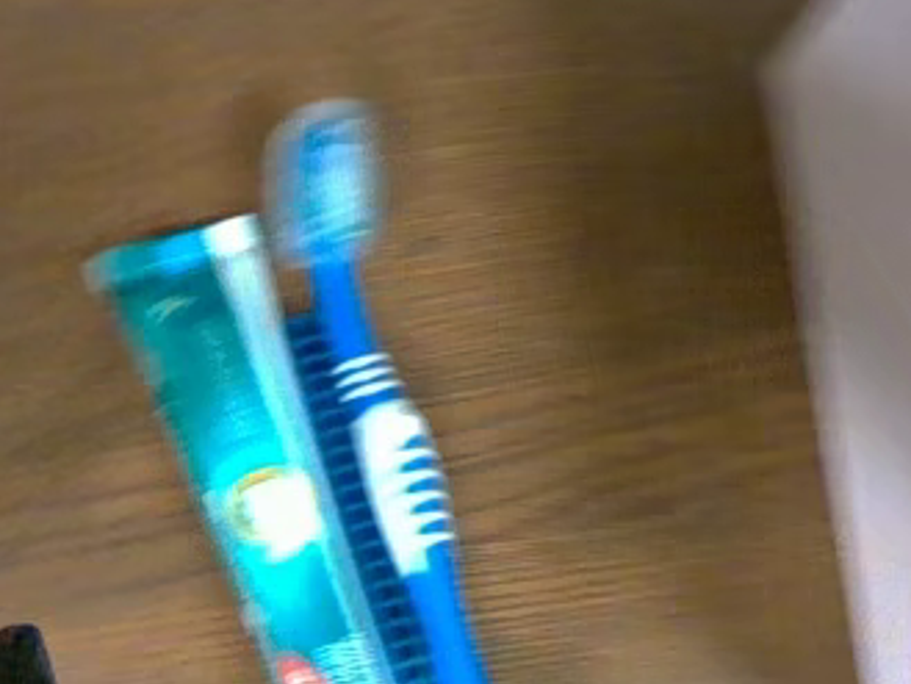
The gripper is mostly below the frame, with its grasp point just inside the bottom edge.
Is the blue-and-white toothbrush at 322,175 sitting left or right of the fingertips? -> left
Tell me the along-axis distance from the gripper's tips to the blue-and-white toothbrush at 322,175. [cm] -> approximately 13 centimetres
